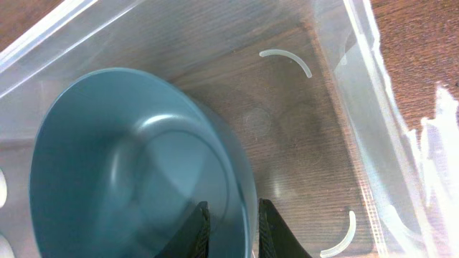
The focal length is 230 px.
Looking down the gripper's axis, the fingertips are behind the container at (x=318, y=125) by 7.1 cm.
The blue bowl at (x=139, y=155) lies ahead of the gripper tips, along the gripper axis, by 9.1 cm.
The container at (x=318, y=125) is positioned to the gripper's right.
For the arm to point straight at the container at (x=318, y=125), its up/down shift in the gripper's own frame is 0.8 cm up.
Centering the tool tip on the blue bowl calls for a sideways translation of 7.2 cm to the left.
